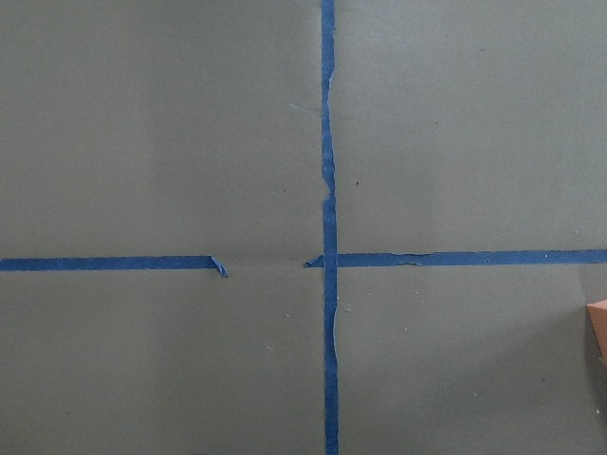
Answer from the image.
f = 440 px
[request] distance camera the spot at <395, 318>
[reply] Approx. 0.320 m.
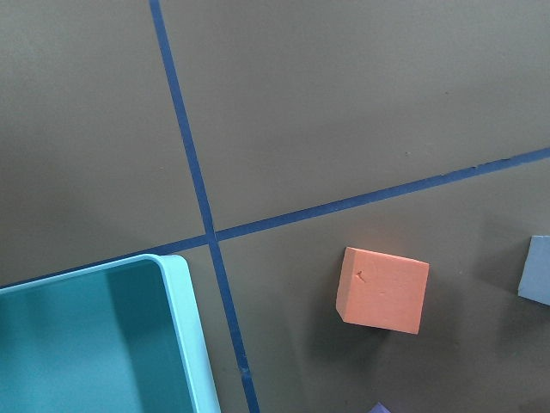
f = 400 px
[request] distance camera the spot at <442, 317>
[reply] Approx. 0.388 m.
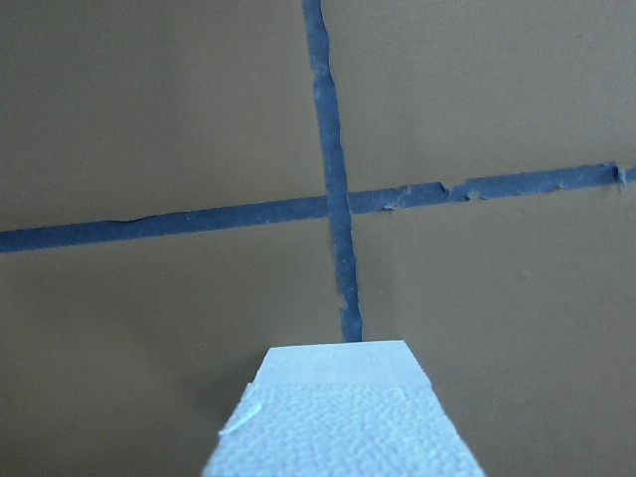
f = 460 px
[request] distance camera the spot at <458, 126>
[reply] Approx. 0.208 m.
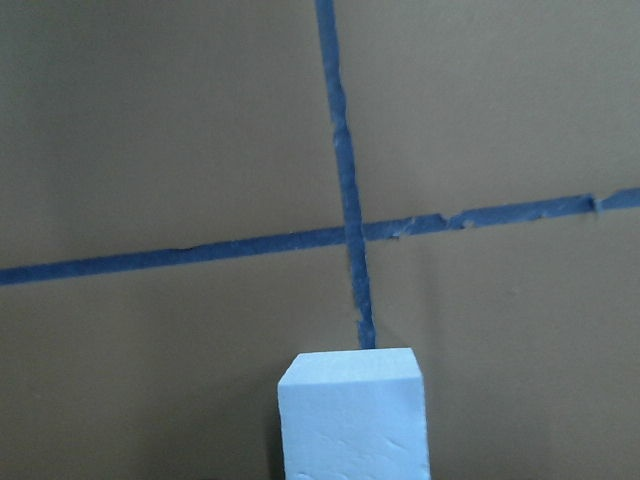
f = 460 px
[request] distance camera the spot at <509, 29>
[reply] Approx. 0.248 m.
